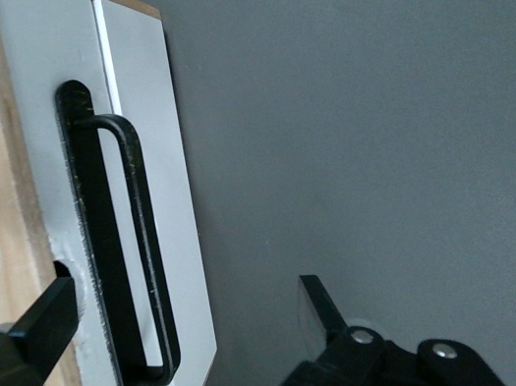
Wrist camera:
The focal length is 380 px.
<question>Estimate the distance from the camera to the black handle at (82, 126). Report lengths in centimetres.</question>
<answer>Maybe 20.5 cm.</answer>
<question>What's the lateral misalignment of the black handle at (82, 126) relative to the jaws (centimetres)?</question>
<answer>6.0 cm left, more or less.</answer>
